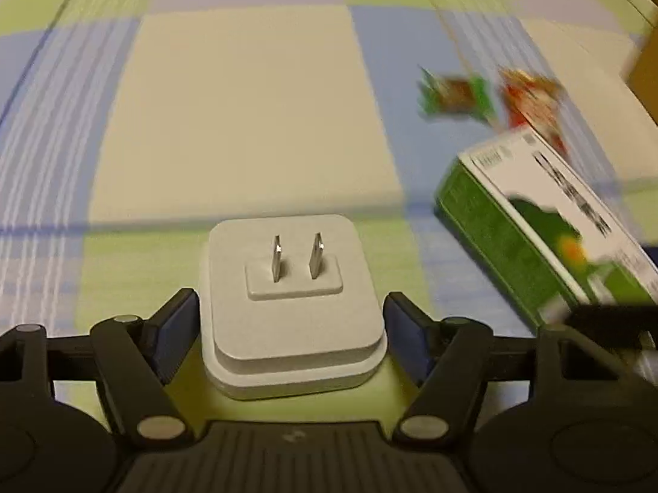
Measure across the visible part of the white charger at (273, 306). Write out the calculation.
Actual span ~ 5.6 cm
Endpoints: (201, 311), (377, 301)
Apparent span = sqrt((377 - 201)**2 + (311 - 301)**2) = 176 px
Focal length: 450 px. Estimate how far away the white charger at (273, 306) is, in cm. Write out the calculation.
Depth = focal length * actual span / apparent span = 450 * 5.6 / 176 = 14.3 cm
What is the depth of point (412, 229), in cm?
19.3
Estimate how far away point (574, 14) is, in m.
0.334
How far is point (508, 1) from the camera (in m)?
0.329
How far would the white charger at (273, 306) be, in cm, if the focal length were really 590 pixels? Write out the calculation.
Depth = focal length * actual span / apparent span = 590 * 5.6 / 176 = 18.8 cm
